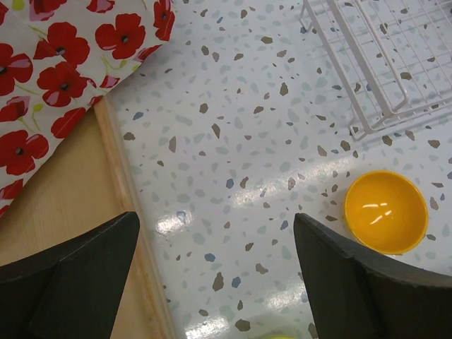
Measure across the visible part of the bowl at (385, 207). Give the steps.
Physical size ≈ 11.0 cm
Edges: (355, 181), (417, 243)
Size in pixels = √((417 - 355)² + (243 - 181)²) = 88 px
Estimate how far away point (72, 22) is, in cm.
30.8
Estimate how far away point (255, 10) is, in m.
0.51
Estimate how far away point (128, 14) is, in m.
0.32
